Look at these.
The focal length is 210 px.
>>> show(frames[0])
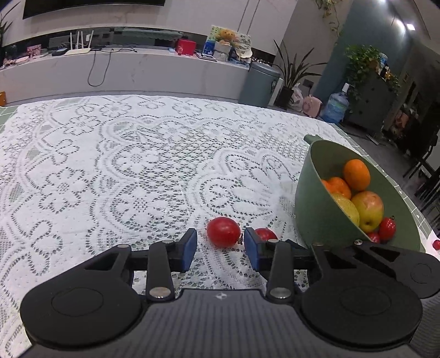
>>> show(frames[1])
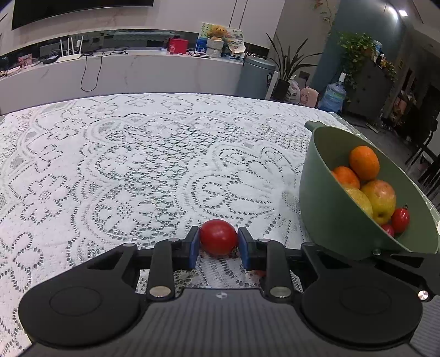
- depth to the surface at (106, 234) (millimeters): 149
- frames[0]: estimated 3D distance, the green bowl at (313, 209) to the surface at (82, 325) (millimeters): 193
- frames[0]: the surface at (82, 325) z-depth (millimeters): 37
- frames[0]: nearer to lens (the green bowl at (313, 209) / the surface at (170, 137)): green bowl at (313, 209)
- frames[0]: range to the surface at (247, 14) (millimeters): 1370
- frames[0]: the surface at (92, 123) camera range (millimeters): 274
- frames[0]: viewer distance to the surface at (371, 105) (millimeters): 2295
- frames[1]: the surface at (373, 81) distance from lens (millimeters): 2088
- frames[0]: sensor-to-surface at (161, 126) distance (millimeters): 316
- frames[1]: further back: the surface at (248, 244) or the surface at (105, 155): surface at (105, 155)
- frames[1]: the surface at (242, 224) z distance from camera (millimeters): 192
